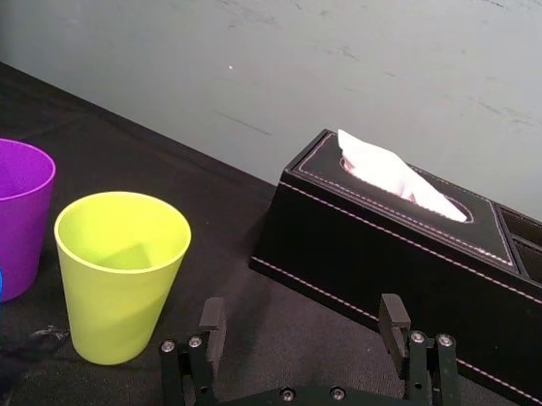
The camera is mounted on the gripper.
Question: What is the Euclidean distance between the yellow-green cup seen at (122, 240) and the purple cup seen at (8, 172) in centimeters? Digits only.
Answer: 8.5

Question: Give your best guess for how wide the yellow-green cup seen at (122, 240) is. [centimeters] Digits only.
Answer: 5.5

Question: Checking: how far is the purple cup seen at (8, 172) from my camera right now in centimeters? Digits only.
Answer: 23.2

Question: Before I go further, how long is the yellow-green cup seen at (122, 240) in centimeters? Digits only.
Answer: 9.2

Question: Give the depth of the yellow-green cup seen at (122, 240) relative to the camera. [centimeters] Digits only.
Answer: 22.5

